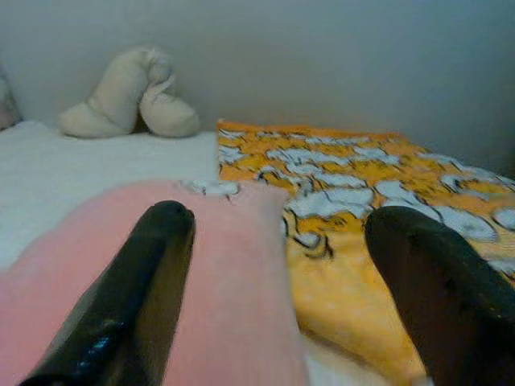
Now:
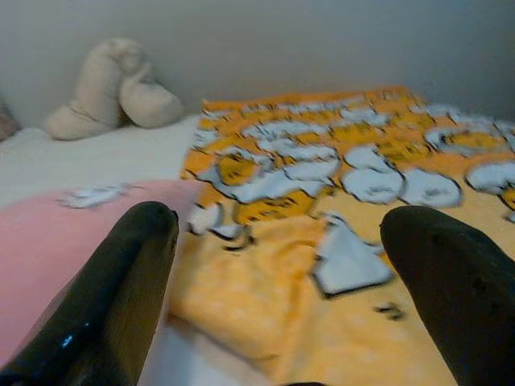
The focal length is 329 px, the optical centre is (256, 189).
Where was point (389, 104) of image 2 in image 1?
[395, 147]
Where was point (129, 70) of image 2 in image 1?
[155, 79]
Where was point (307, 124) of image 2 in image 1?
[326, 154]
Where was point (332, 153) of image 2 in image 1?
[362, 183]
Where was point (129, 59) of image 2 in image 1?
[157, 69]
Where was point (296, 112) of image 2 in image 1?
[312, 143]
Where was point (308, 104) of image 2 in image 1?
[320, 137]
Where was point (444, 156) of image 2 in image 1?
[465, 198]
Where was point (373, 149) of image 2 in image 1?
[400, 185]
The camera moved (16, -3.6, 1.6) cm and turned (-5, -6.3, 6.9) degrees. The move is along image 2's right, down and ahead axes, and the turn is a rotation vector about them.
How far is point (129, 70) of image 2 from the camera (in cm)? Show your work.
Match in image 1: (155, 79)
Lens distortion: small
Corrected for the turn = (155, 79) rotated by (5, 6.3, -6.9) degrees = (177, 61)
Disparity in x = 177 - 129 = 48 px
Pixels from centre = 177 - 256 = -79 px
Depth = (focal length × move right - pixels from centre × move ahead) / disparity = (329 × 16 - (-79) × 1.6) / 48 = (5264 - (-126.4)) / 48 = 5390.4 / 48 = 112.3 cm
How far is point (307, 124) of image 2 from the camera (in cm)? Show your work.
Match in image 1: (326, 154)
Lens distortion: small
Corrected for the turn = (326, 154) rotated by (5, 6.3, -6.9) degrees = (359, 112)
Disparity in x = 359 - 307 = 52 px
Pixels from centre = 359 - 256 = 103 px
Depth = (focal length × move right - pixels from centre × move ahead) / disparity = (329 × 16 - 103 × 1.6) / 52 = (5264 - 164.8) / 52 = 5099.2 / 52 = 98.1 cm
